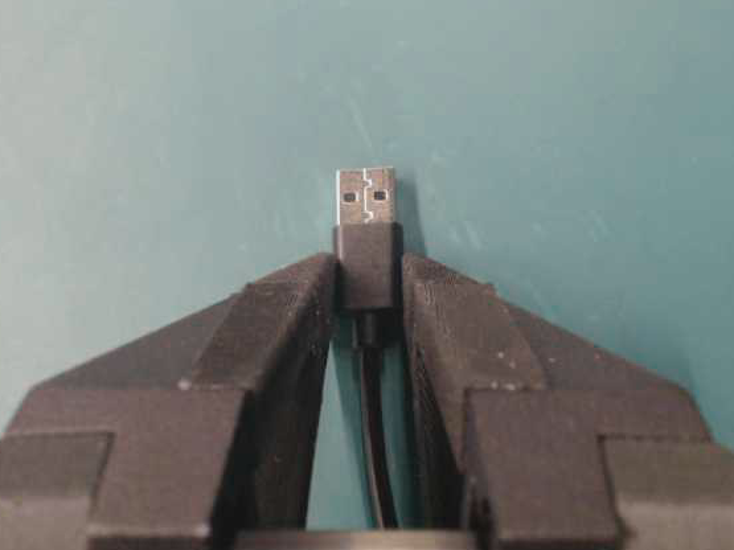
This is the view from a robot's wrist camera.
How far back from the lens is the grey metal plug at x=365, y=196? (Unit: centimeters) About 14.6 centimeters from the camera.
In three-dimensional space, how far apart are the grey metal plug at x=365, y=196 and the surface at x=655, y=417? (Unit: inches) Straight line: 3.3 inches.
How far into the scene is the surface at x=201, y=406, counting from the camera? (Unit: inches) Estimated at 2.7 inches.
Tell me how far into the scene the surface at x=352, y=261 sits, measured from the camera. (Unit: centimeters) The surface at x=352, y=261 sits about 14.4 centimeters away.
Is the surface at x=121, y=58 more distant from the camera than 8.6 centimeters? Yes.
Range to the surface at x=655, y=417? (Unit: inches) That's 2.7 inches.
